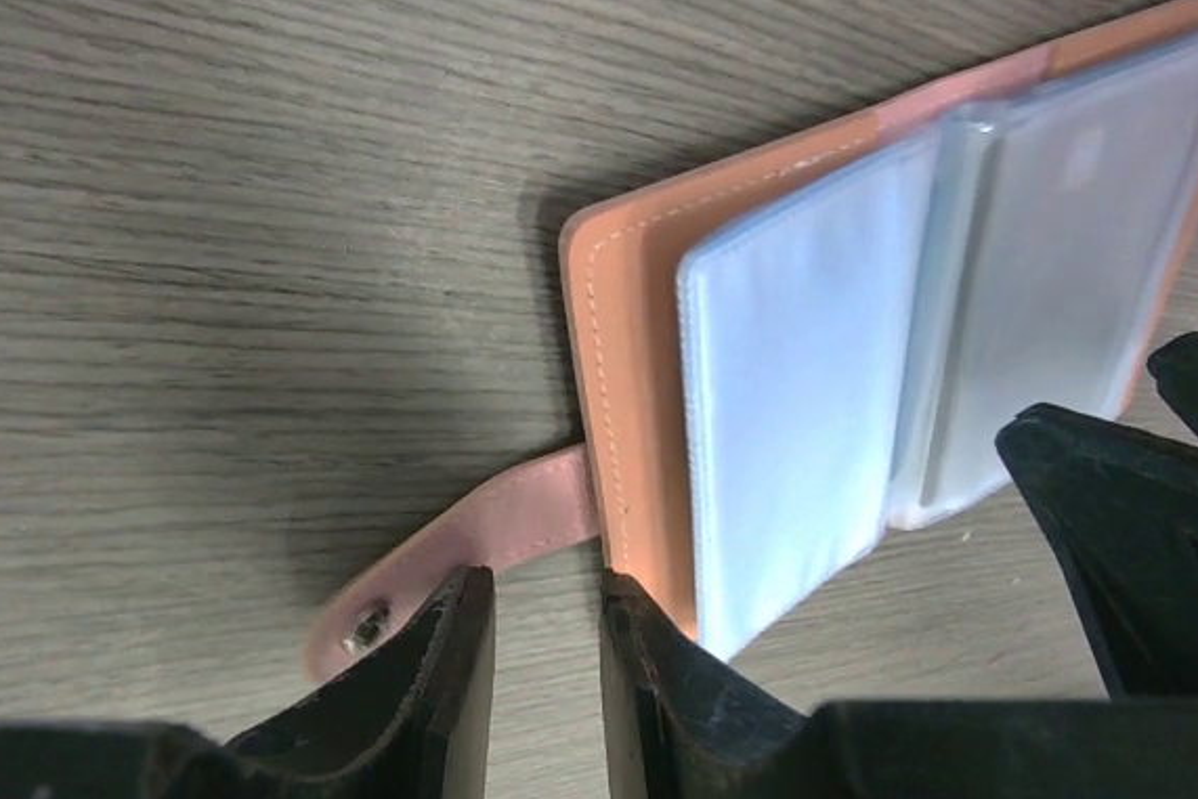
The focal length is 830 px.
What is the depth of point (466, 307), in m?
0.122
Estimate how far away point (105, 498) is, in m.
0.113
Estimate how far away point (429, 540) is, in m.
0.141
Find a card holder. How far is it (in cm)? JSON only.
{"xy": [964, 279], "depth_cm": 15.5}
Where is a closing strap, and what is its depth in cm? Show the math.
Pixel: (533, 510)
Endpoints: (313, 631), (590, 481)
Span in the image = √((590 - 313)² + (631 - 481)²) = 315 px
Actual span ≈ 5.5 cm
Distance from the camera = focal length × actual span / span in the image = 830 × 5.5 / 315 = 14.5 cm
